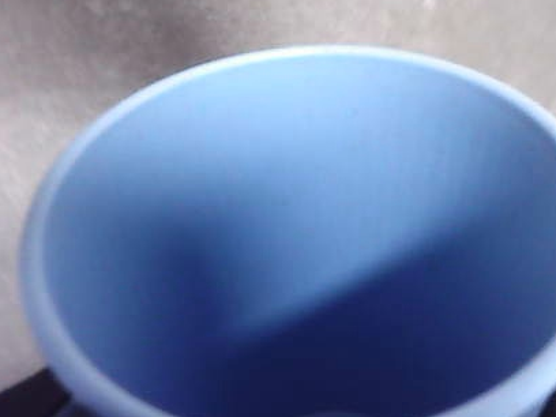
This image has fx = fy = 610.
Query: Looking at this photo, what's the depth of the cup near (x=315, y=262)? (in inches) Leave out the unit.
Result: 5.3
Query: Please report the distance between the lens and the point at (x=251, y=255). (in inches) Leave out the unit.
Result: 5.1
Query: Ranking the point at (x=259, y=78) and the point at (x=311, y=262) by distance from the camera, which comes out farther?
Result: point at (x=311, y=262)
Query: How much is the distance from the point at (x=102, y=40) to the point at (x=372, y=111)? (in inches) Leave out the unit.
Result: 5.4
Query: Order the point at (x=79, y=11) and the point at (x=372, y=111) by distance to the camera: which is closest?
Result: point at (x=372, y=111)
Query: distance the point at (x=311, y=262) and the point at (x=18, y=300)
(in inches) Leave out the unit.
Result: 4.4
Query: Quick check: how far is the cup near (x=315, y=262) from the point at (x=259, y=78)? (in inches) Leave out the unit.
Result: 1.7
